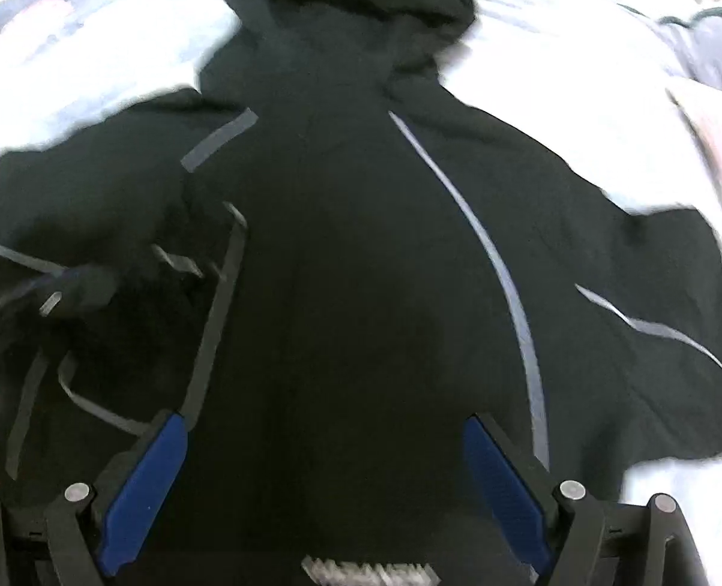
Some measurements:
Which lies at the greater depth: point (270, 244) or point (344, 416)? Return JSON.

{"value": "point (270, 244)"}

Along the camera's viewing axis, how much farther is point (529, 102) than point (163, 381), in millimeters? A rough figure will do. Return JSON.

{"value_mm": 128}

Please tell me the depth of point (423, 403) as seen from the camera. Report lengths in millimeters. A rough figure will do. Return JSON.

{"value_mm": 186}

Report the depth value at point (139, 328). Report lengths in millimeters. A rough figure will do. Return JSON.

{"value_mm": 189}

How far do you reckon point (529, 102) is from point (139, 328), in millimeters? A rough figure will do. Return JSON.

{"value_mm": 386}

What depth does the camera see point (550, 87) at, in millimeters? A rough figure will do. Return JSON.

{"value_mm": 327}

